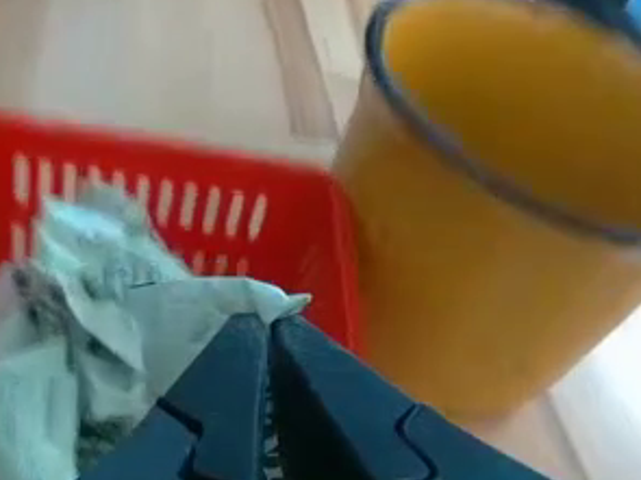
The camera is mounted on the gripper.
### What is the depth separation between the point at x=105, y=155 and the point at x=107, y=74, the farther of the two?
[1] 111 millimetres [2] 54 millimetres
[1] 111 millimetres

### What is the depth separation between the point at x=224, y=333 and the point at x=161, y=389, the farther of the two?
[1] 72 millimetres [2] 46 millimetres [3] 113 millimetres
[2] 46 millimetres

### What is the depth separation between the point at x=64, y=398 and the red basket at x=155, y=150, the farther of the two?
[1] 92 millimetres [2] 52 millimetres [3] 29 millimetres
[2] 52 millimetres

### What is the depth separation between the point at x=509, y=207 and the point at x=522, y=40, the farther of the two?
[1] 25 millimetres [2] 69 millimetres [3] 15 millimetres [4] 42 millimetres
[2] 69 millimetres

